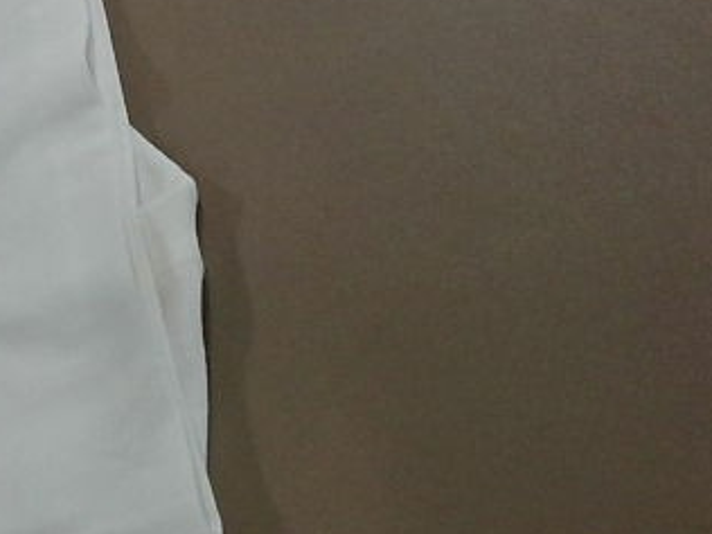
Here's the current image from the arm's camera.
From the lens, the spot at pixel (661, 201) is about 0.286 metres away.
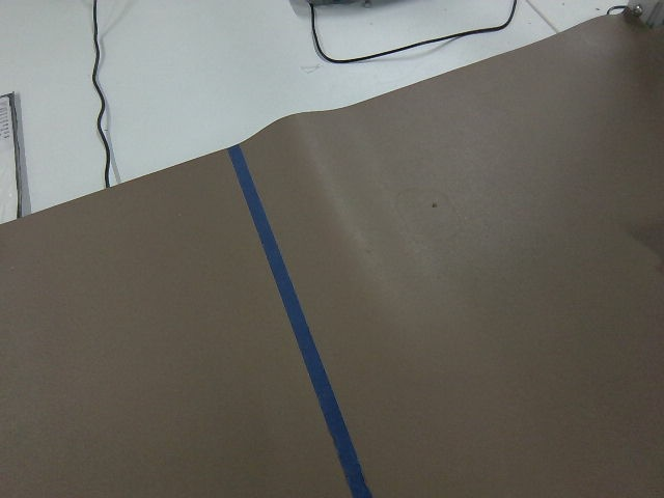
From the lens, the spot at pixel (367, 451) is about 0.274 metres away.
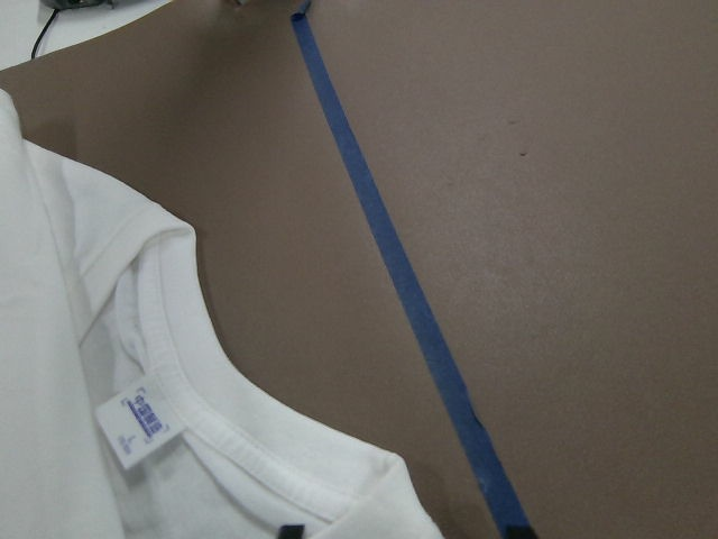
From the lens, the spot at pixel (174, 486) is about 0.188 metres away.
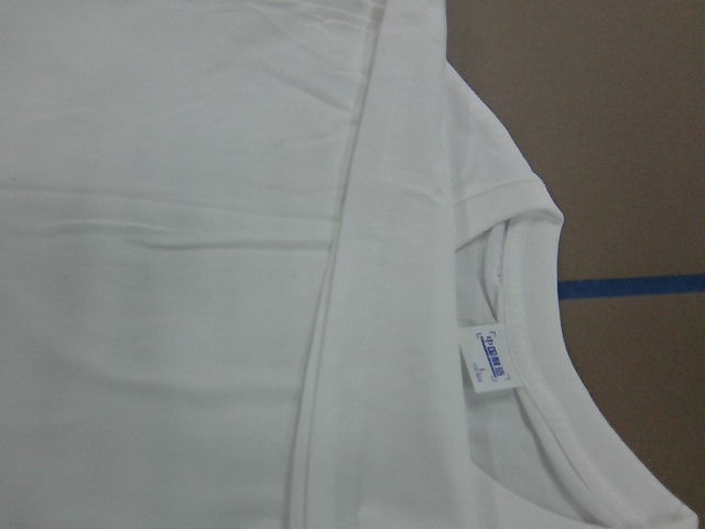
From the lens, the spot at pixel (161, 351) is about 0.217 metres away.
